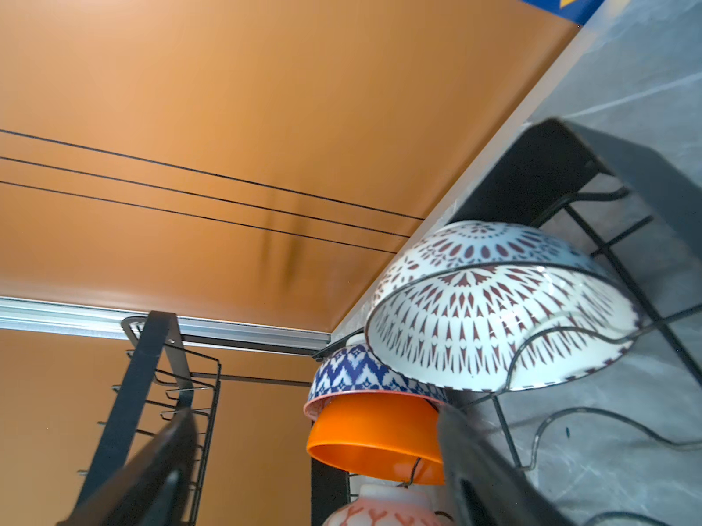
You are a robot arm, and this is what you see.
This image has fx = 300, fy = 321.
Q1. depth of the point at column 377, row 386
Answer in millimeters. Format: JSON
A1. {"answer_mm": 197}

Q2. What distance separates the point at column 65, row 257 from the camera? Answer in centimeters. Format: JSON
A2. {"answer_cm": 39.7}

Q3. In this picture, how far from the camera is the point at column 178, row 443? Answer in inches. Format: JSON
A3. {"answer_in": 3.0}

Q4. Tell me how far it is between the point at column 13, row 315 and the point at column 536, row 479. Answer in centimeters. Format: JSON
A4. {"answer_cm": 79.9}

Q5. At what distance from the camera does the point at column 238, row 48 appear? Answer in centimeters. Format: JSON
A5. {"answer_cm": 20.9}

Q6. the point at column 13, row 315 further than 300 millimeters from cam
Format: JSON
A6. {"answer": true}

